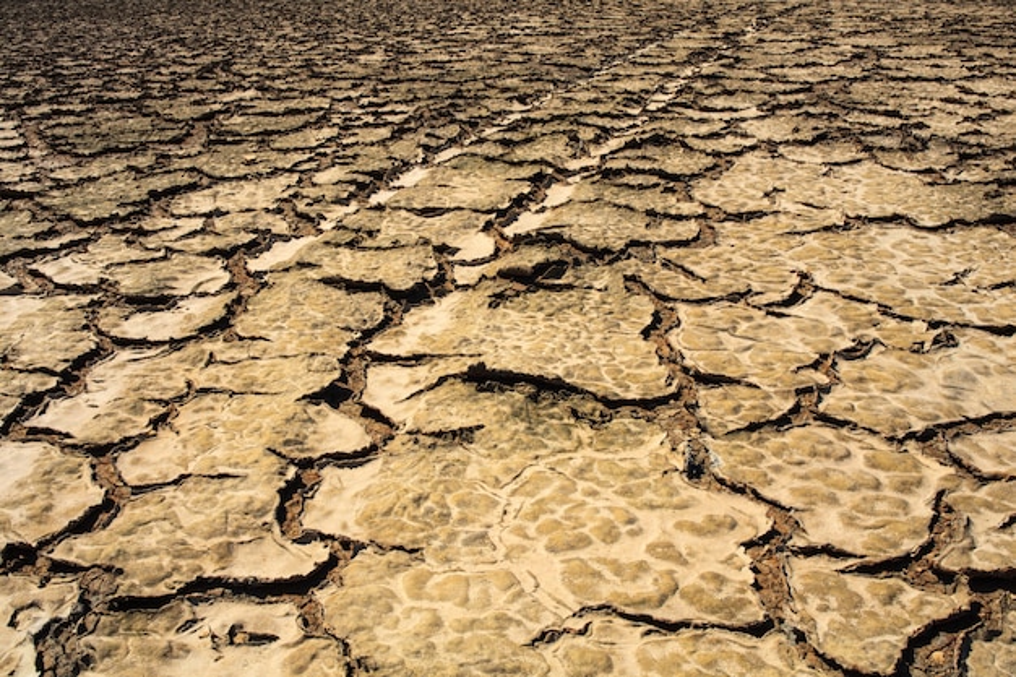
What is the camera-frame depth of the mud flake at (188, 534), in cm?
100.0
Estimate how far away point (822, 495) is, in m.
1.047
